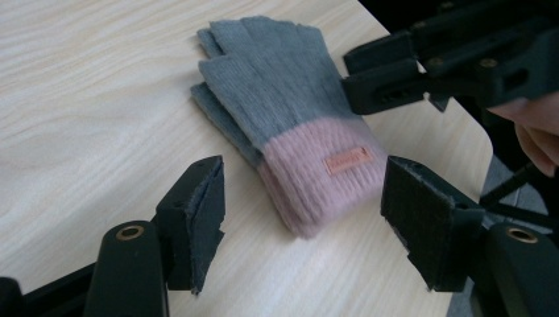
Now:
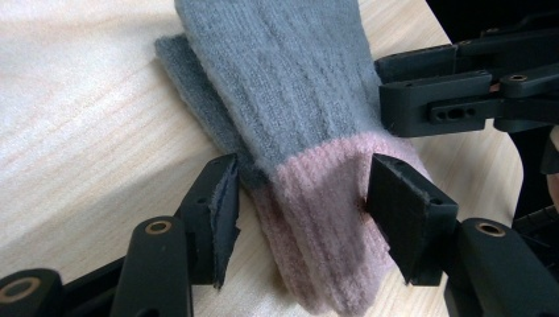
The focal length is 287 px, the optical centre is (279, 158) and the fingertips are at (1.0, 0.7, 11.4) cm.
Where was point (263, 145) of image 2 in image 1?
[256, 135]
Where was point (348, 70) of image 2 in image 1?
[313, 86]
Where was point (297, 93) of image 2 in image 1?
[274, 102]
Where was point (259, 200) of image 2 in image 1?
[261, 171]
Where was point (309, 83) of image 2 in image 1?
[280, 95]
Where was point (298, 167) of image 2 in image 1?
[277, 143]
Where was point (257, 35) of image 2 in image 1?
[247, 74]
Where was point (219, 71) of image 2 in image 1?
[226, 98]
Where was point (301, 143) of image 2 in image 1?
[279, 130]
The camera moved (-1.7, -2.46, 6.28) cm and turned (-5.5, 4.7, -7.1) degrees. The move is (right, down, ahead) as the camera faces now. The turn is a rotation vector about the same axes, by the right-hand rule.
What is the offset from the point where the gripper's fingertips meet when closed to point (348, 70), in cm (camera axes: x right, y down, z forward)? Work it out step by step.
In image 1: (313, 86)
Lens distortion: small
Without the rotation = (313, 86) rotated by (5.5, -4.7, 7.1) degrees = (301, 60)
Disparity in x = 301 − 348 = -47 px
Pixels from centre = 301 − 279 = 22 px
Depth = (focal length × move right − pixels from centre × move ahead) ÷ disparity = (287 × (-1.7) − 22 × 6.28) ÷ (-47) = (-487.9 − 138.16) ÷ (-47) = -626.06 ÷ (-47) = 13.3 cm
Right of the camera = (x − centre x) × depth ÷ focal length = (348 − 279) × 13.3 ÷ 287 = 3.2 cm
Down from the camera = (y − centre y) × depth ÷ focal length = (70 − 158) × 13.3 ÷ 287 = -4.1 cm
From the fingertips = (right, down, depth) − fingertips = (3.2, -4.1, 13.3) − (1.0, 0.7, 11.4) = (2.2, -4.8, 1.9) cm
Between the fingers? no
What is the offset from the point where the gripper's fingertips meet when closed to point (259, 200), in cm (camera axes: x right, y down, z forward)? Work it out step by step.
In image 1: (261, 171)
Lens distortion: small
Without the rotation = (261, 171) rotated by (5.5, -4.7, 7.1) degrees = (237, 140)
Disparity in y = 140 − 200 = -60 px
Pixels from centre = 140 − 158 = -18 px
Depth = (focal length × move down − pixels from centre × move ahead) ÷ disparity = (287 × (-2.46) − (-18) × 6.28) ÷ (-60) = (-706.02 − (-113.04)) ÷ (-60) = -592.98 ÷ (-60) = 9.9 cm
Right of the camera = (x − centre x) × depth ÷ focal length = (259 − 279) × 9.9 ÷ 287 = -0.7 cm
Down from the camera = (y − centre y) × depth ÷ focal length = (200 − 158) × 9.9 ÷ 287 = 1.4 cm
From the fingertips = (right, down, depth) − fingertips = (-0.7, 1.4, 9.9) − (1.0, 0.7, 11.4) = (-1.7, 0.7, -1.5) cm
Between the fingers? yes
